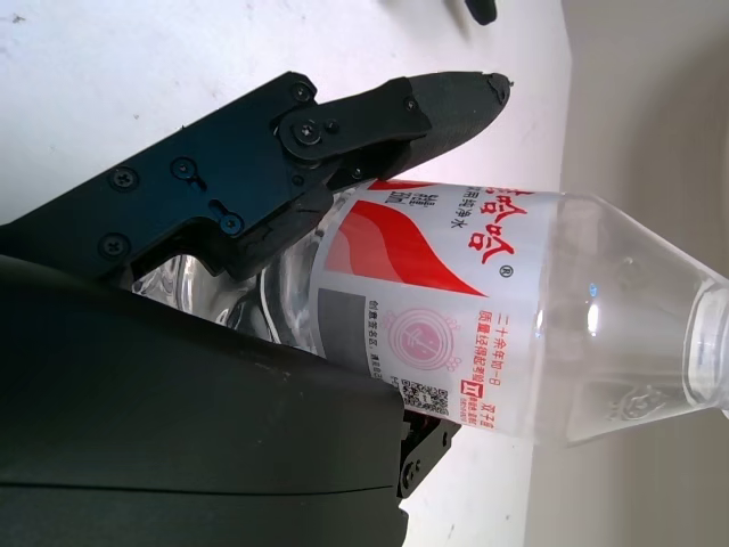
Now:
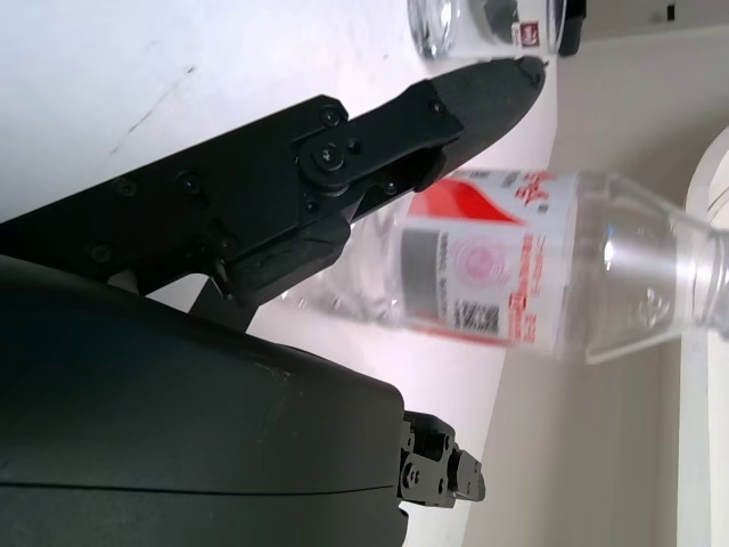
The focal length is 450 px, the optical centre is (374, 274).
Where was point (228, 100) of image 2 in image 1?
[83, 73]
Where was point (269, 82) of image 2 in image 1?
[141, 48]
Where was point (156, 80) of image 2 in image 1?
out of view
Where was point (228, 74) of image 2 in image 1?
[76, 42]
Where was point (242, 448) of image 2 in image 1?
on the gripper
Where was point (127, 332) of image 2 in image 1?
on the gripper
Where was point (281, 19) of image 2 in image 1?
out of view
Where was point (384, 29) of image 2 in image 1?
out of view
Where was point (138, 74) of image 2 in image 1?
out of view
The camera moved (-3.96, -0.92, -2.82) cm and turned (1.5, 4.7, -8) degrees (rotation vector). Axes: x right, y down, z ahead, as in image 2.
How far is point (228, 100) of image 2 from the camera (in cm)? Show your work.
Same point in image 1: (83, 73)
Lens distortion: small
Corrected for the turn = (83, 73) rotated by (-1.5, -4.7, 8) degrees = (64, 34)
Disparity in x = 64 − 228 = -164 px
Pixels from centre = 64 − 374 = -310 px
Depth = (focal length × move right − pixels from centre × move ahead) ÷ disparity = (450 × (-3.96) − (-310) × (-2.82)) ÷ (-164) = (-1782 − 874.2) ÷ (-164) = -2656.2 ÷ (-164) = 16.2 cm
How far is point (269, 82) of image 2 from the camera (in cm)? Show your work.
Same point in image 1: (141, 48)
Lens distortion: small
Corrected for the turn = (141, 48) rotated by (-1.5, -4.7, 8) degrees = (131, 19)
Disparity in x = 131 − 269 = -138 px
Pixels from centre = 131 − 374 = -243 px
Depth = (focal length × move right − pixels from centre × move ahead) ÷ disparity = (450 × (-3.96) − (-243) × (-2.82)) ÷ (-138) = (-1782 − 685.26) ÷ (-138) = -2467.26 ÷ (-138) = 17.9 cm
